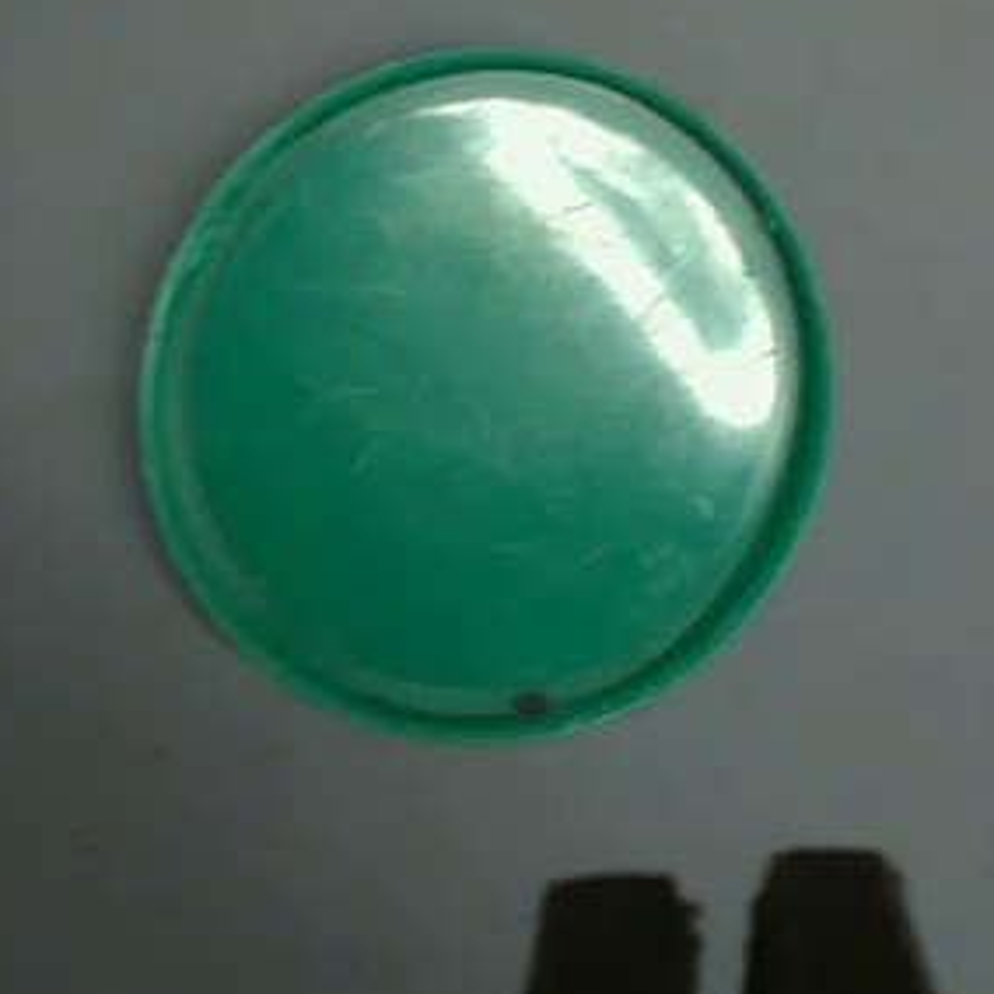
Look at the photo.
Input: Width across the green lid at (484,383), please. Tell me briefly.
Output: The green lid at (484,383) is approximately 89 millimetres in width.
